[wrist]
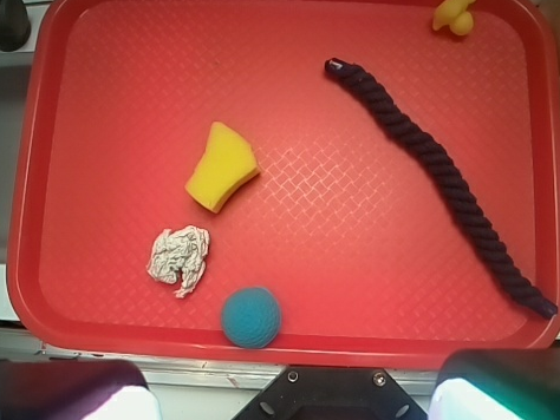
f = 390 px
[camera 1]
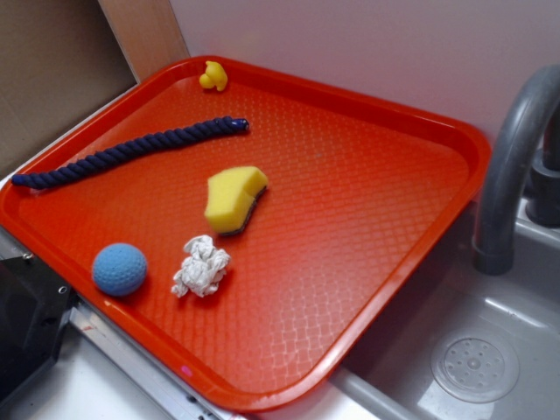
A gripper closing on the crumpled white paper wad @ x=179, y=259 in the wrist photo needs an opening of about 1.6 inches.
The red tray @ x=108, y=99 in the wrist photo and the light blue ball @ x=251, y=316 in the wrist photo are 8.4 inches apart.
